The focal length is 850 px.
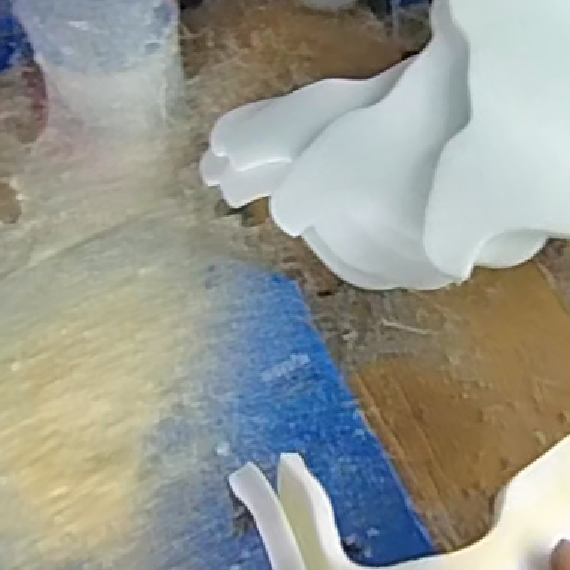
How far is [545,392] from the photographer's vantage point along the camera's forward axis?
1.530 ft

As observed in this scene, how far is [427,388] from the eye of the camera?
472 millimetres

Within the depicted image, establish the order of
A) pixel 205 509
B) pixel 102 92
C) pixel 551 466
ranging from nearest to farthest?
pixel 551 466
pixel 205 509
pixel 102 92

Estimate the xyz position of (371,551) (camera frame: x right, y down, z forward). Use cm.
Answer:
(4.3, 12.9, 44.0)

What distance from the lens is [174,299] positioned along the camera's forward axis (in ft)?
1.622

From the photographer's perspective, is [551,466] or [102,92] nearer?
[551,466]

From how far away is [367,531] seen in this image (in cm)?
44.3

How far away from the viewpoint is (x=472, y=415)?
0.467m

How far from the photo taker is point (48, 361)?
1.580ft

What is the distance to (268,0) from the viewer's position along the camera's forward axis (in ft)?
1.930

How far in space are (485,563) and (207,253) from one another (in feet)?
0.779

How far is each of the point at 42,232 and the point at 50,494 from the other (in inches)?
6.22

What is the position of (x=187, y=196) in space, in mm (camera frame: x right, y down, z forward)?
(-60, -56, 526)

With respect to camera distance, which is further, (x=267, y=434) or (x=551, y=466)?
(x=267, y=434)

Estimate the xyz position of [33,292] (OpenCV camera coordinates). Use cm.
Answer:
(-14.8, 0.3, 50.8)

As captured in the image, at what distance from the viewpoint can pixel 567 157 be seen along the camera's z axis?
1.562 ft

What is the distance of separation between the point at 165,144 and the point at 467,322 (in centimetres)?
21.9

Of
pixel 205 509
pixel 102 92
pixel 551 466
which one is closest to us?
pixel 551 466

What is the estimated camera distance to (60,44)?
0.462 metres

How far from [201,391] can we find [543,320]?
0.639 ft

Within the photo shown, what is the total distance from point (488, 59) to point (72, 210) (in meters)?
0.273

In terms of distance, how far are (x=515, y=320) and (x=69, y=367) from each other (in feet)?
0.820
